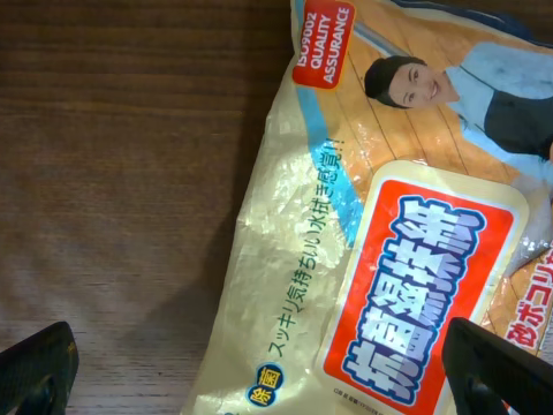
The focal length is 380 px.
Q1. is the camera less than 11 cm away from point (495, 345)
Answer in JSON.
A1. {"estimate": true}

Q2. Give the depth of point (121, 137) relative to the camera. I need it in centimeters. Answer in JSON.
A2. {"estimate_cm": 16.1}

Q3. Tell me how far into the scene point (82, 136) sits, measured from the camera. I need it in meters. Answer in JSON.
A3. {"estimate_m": 0.160}

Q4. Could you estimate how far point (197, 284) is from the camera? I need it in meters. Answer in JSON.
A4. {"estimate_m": 0.180}

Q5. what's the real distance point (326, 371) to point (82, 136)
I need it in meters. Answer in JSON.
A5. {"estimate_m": 0.144}

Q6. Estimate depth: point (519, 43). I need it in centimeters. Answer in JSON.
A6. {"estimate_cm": 12.6}

